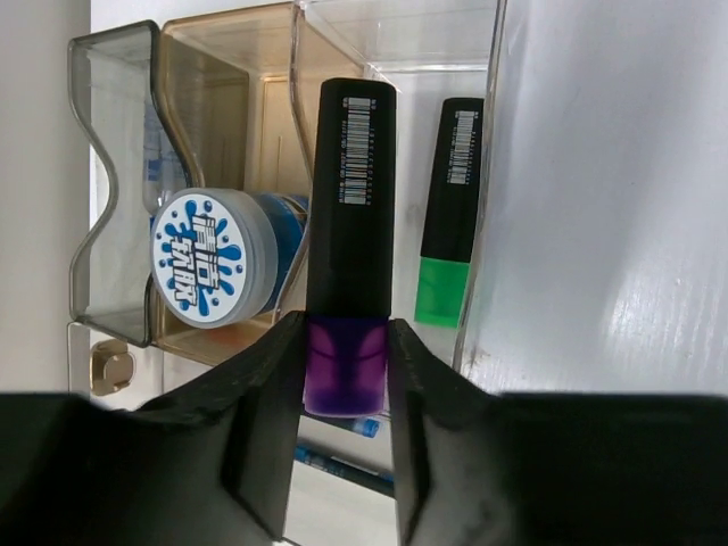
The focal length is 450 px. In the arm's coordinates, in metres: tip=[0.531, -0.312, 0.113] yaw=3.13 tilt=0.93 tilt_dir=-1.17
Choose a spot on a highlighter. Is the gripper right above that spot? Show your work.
Highlighter: at (353, 196)
Spot straight below the gripper: (345, 326)
Offset right in the picture ≈ 0.008 m
Offset up in the picture ≈ 0.042 m
Picture right, in the arm's axes = (cos(yaw), sin(yaw)) = (cos(3.13), sin(3.13)) = (-1.000, 0.012)
Picture up, in the arm's axes = (-sin(yaw), cos(yaw)) = (-0.012, -1.000)
Move = offset right × picture right + offset up × picture up = 0.008 × (-1.000, 0.012) + 0.042 × (-0.012, -1.000) = (-0.009, -0.042) m
Goal = tip + move = (0.531, -0.312) + (-0.009, -0.042) = (0.522, -0.354) m
Distance to move = √((-0.009)² + (-0.042)²) = 0.043 m
Lined up (within 0.02 m)? 0.043 ≥ 0.02, so no
